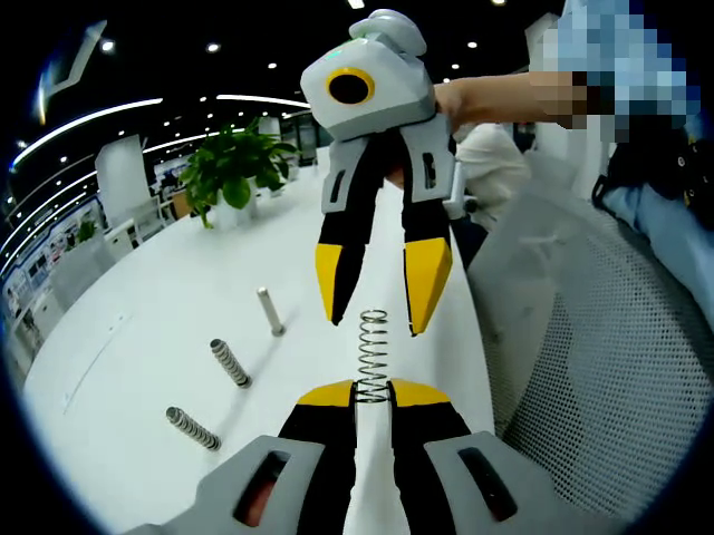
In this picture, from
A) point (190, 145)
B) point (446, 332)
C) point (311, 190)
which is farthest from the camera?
point (190, 145)

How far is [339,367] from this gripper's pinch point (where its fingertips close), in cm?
10.5

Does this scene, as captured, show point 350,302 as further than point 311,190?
No

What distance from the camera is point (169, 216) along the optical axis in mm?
2661

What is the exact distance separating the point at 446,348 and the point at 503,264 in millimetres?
130

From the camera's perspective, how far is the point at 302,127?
5.02 m

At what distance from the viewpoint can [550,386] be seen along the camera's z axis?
5.47 inches

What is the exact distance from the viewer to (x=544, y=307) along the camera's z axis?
0.18 metres

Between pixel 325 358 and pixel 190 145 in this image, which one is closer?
pixel 325 358

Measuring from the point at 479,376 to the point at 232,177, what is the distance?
2.087 ft

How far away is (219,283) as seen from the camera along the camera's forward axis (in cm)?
35.4

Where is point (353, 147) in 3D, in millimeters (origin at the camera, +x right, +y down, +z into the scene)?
(-10, -89, 155)

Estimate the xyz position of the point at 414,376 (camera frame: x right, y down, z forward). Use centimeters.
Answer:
(4.3, 9.5, 19.5)

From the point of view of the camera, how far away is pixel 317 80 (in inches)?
4.02

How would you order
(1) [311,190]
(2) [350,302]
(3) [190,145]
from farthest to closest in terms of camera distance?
1. (3) [190,145]
2. (1) [311,190]
3. (2) [350,302]

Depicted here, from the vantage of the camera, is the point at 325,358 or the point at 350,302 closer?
the point at 325,358

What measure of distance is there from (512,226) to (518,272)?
0.210 ft

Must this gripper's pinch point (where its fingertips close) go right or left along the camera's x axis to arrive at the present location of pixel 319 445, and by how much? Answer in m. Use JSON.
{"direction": "left", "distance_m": 0.017}

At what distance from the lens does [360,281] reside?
1.083 feet

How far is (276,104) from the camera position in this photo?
460.1 centimetres

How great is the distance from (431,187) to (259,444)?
142 millimetres

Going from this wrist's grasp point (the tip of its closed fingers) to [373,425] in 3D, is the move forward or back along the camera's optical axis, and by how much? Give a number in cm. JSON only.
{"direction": "forward", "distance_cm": 4.2}

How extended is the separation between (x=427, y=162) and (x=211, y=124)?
6660 millimetres

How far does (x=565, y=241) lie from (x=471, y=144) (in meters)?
0.67

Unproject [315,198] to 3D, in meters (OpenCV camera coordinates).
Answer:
(-0.174, -0.242, 0.761)

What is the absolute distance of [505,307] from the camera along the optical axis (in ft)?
0.76

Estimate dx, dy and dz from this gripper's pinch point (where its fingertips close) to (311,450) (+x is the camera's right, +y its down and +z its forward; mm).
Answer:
(-19, -7, -64)
